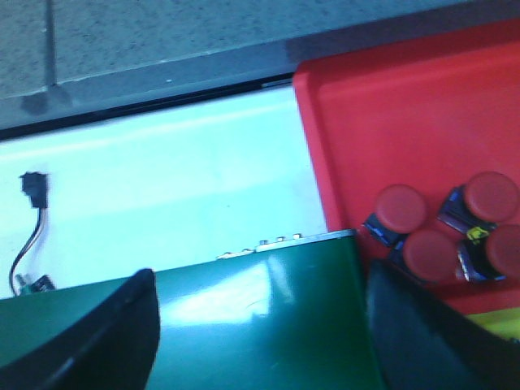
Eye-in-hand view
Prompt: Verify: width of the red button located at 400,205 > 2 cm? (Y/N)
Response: Y

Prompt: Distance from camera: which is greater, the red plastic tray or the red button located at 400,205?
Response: The red plastic tray

